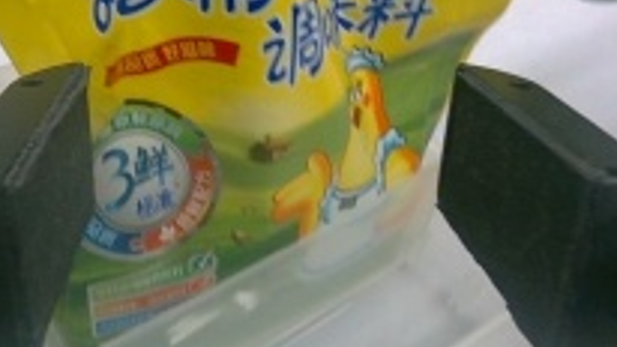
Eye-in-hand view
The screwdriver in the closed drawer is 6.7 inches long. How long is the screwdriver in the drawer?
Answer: The screwdriver in the drawer is 6.7 inches long.
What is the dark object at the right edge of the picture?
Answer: A black gripper jaw
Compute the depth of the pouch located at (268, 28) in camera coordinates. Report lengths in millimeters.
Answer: roughly 146 millimeters
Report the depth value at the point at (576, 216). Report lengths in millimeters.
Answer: roughly 81 millimeters
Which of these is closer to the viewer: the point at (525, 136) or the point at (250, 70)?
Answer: the point at (525, 136)
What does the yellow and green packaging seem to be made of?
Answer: It seems to be made of flexible, printed plastic film.
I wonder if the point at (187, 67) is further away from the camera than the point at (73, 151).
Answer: yes
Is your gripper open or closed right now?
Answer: My gripper is open, with a wide gap between its two jaws.
